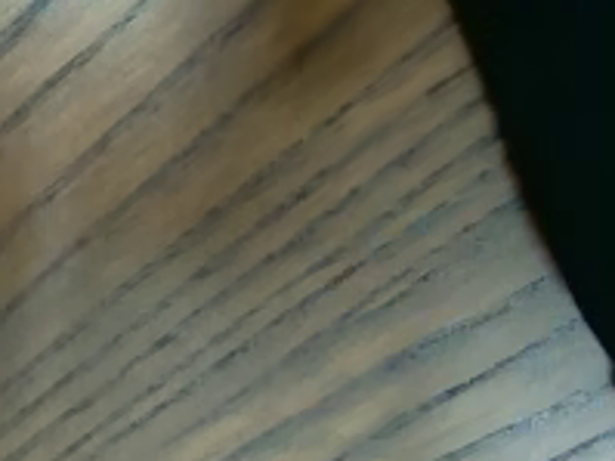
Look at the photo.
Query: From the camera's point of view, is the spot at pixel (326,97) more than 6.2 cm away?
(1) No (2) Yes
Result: 2
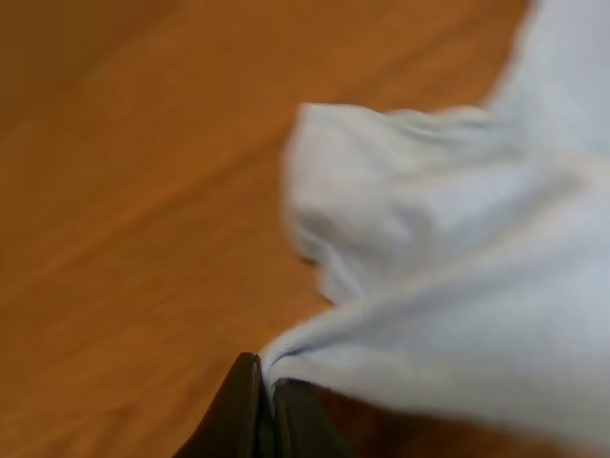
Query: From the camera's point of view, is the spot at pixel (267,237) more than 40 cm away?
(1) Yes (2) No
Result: 2
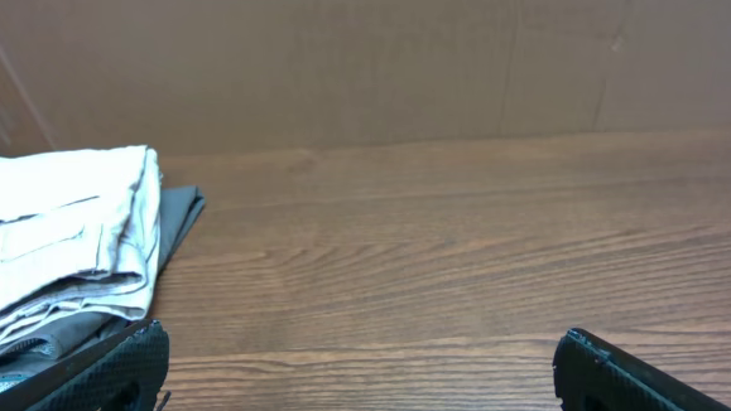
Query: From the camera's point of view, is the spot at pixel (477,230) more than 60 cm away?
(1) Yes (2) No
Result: 2
